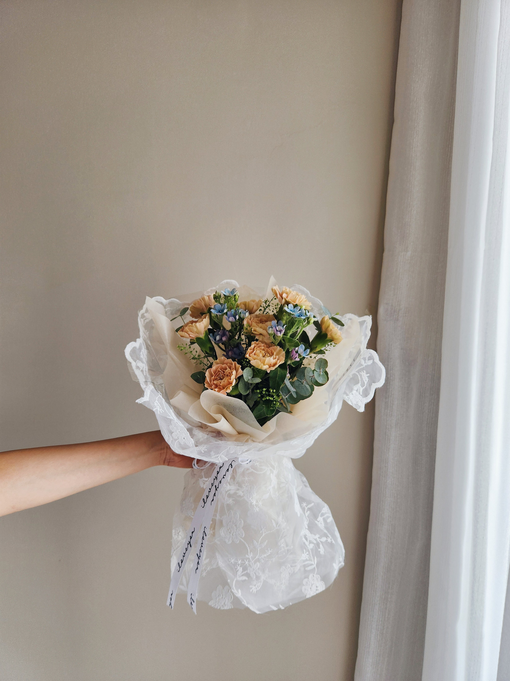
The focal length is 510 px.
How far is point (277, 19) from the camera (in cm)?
85.8
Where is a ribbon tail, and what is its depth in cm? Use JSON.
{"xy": [205, 532], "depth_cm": 65.9}
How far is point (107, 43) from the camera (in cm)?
84.7
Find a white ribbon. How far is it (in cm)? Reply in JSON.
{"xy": [201, 531], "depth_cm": 66.1}
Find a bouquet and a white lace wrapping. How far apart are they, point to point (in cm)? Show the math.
Bouquet: pixel (251, 433), depth ≈ 62.6 cm
White lace wrapping: pixel (256, 493), depth ≈ 66.6 cm
Difference in the image plane ≈ 8.5 cm
Depth difference = 66.6 - 62.6 = 4.0 cm
Distance = √(difference in the image plane² + depth difference²) = √(8.5² + 4.0²) = 9.4 cm
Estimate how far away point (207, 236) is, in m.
0.88
